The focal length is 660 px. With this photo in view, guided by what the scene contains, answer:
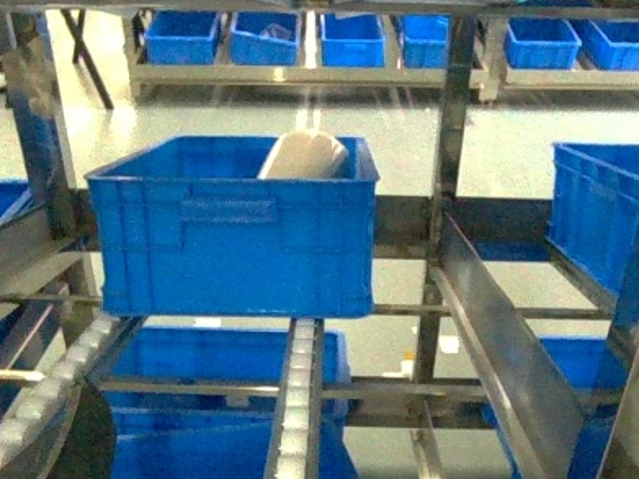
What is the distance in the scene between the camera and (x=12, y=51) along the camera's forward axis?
1.009 m

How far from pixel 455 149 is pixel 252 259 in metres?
0.461

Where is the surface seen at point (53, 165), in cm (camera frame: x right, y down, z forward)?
(-43.1, -11.8, 108.6)

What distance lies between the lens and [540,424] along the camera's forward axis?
1.818 ft

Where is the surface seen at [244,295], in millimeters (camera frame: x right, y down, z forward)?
(-85, 64, 756)

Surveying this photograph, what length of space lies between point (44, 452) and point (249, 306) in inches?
27.07

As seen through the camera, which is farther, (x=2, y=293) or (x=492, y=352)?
(x=2, y=293)

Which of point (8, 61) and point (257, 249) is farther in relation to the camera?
point (8, 61)

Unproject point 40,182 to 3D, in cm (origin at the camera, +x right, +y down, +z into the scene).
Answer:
(-46.6, -9.5, 111.9)

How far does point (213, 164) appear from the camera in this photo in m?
1.113

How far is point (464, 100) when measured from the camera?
1.022 metres

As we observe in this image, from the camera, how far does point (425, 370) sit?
1.275 metres

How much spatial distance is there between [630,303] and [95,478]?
344 mm

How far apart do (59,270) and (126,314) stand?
381 mm

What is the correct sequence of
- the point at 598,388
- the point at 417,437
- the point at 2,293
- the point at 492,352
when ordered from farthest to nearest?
the point at 417,437 > the point at 2,293 > the point at 492,352 > the point at 598,388

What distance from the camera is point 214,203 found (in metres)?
0.722

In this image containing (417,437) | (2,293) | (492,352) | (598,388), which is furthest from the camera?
(417,437)

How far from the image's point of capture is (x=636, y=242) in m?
0.359

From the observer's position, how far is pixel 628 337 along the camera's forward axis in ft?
1.206

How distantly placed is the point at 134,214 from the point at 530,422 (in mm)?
459

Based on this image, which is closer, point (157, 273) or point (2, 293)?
point (157, 273)

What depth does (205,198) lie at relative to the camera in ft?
2.366

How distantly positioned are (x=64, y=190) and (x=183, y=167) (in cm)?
20.2
